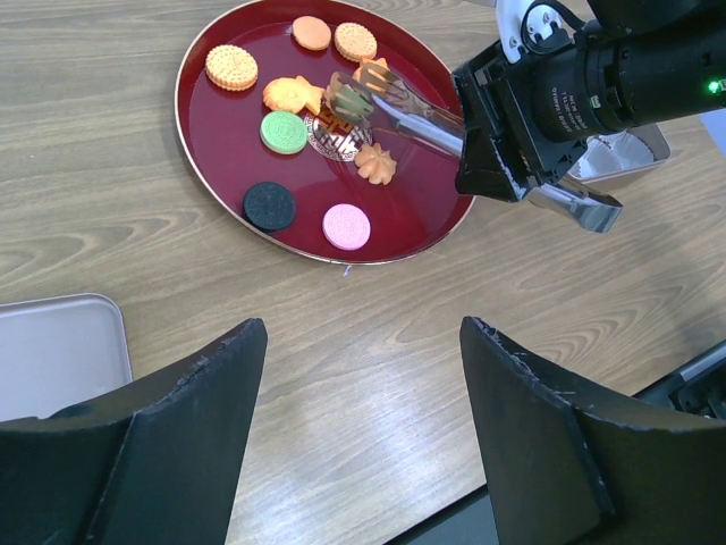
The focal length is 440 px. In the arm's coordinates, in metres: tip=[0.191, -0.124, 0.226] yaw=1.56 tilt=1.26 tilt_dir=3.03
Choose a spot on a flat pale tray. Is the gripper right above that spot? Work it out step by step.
Flat pale tray: pixel (45, 353)
Spot straight below the gripper: (281, 394)
Error right in the picture: about -0.162 m
Error up in the picture: about 0.021 m
Picture right, in the arm's axes = (cos(yaw), sin(yaw)) = (cos(1.56), sin(1.56)) = (0.011, 1.000)
Picture up, in the arm's axes = (-sin(yaw), cos(yaw)) = (-1.000, 0.011)
Move = error right * picture right + error up * picture up = -0.162 * (0.011, 1.000) + 0.021 * (-1.000, 0.011) = (-0.023, -0.162) m
Goal = tip + move = (0.191, -0.124) + (-0.023, -0.162) = (0.168, -0.286) m
Length of the move = sqrt((-0.023)^2 + (-0.162)^2) = 0.164 m
Lined up (within 0.02 m)? 0.164 >= 0.02, so no
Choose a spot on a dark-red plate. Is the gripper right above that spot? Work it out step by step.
Dark-red plate: pixel (228, 170)
Spot straight below the gripper: (281, 394)
Error right in the picture: about -0.059 m
Error up in the picture: about 0.186 m
Picture right, in the arm's axes = (cos(yaw), sin(yaw)) = (cos(1.56), sin(1.56)) = (0.011, 1.000)
Picture up, in the arm's axes = (-sin(yaw), cos(yaw)) = (-1.000, 0.011)
Move = error right * picture right + error up * picture up = -0.059 * (0.011, 1.000) + 0.186 * (-1.000, 0.011) = (-0.187, -0.057) m
Goal = tip + move = (0.191, -0.124) + (-0.187, -0.057) = (0.004, -0.181) m
Length of the move = sqrt((-0.187)^2 + (-0.057)^2) = 0.195 m
Lined up (within 0.02 m)? 0.195 >= 0.02, so no
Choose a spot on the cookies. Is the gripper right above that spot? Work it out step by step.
Cookies: pixel (289, 92)
Spot straight below the gripper: (281, 394)
Error right in the picture: about -0.013 m
Error up in the picture: about 0.276 m
Picture right, in the arm's axes = (cos(yaw), sin(yaw)) = (cos(1.56), sin(1.56)) = (0.011, 1.000)
Picture up, in the arm's axes = (-sin(yaw), cos(yaw)) = (-1.000, 0.011)
Move = error right * picture right + error up * picture up = -0.013 * (0.011, 1.000) + 0.276 * (-1.000, 0.011) = (-0.276, -0.010) m
Goal = tip + move = (0.191, -0.124) + (-0.276, -0.010) = (-0.085, -0.134) m
Length of the move = sqrt((-0.276)^2 + (-0.010)^2) = 0.276 m
Lined up (within 0.02 m)? 0.276 >= 0.02, so no
